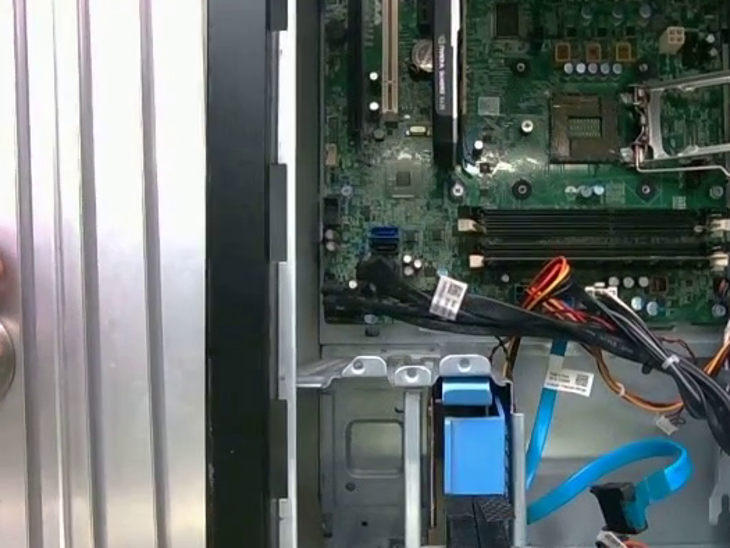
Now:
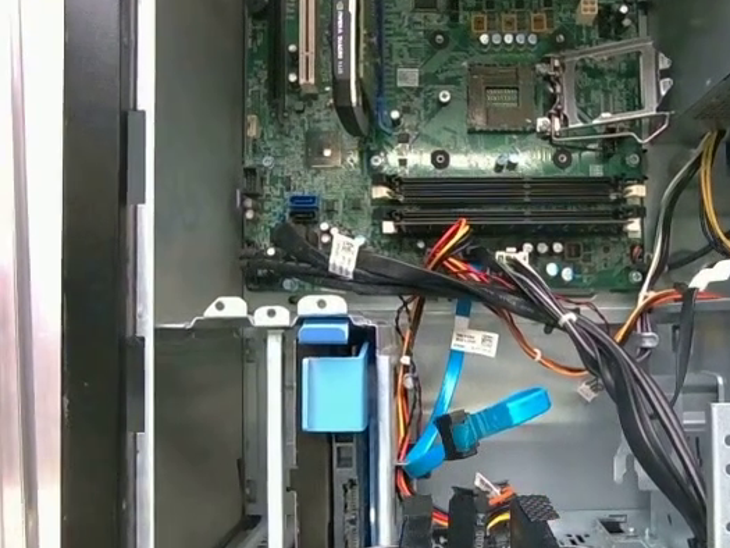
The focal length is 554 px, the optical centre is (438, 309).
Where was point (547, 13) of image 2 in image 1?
[630, 41]
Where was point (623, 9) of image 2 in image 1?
[710, 38]
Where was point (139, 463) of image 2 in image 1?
[282, 531]
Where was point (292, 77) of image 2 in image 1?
[373, 105]
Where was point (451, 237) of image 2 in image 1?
[552, 278]
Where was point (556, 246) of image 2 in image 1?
[642, 281]
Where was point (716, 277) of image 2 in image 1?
out of view
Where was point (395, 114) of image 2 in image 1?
[478, 144]
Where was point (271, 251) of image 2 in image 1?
[353, 284]
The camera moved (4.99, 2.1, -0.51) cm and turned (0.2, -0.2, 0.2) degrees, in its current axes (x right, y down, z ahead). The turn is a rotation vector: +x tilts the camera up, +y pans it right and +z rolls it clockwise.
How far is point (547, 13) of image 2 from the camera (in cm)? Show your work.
Same point in image 1: (630, 41)
Lens distortion: small
With the camera's turn undone = (630, 41) rotated by (-0.2, 0.2, -0.2) degrees = (631, 42)
Disparity in x = 631 - 547 = 84 px
Pixels from centre = 631 - 438 = 193 px
Depth = (focal length · move right - pixels from centre · move ahead) / disparity = (554 · 4.99 - 193 · (-0.51)) / 84 = (2764.46 - (-98.43)) / 84 = 2862.89 / 84 = 34.1 cm
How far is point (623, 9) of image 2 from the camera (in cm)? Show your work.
Same point in image 1: (710, 38)
Lens distortion: small
With the camera's turn undone = (710, 38) rotated by (-0.2, 0.2, -0.2) degrees = (711, 39)
Disparity in x = 711 - 623 = 88 px
Pixels from centre = 711 - 438 = 273 px
Depth = (focal length · move right - pixels from centre · move ahead) / disparity = (554 · 4.99 - 273 · (-0.51)) / 88 = (2764.46 - (-139.23)) / 88 = 2903.69 / 88 = 33.0 cm
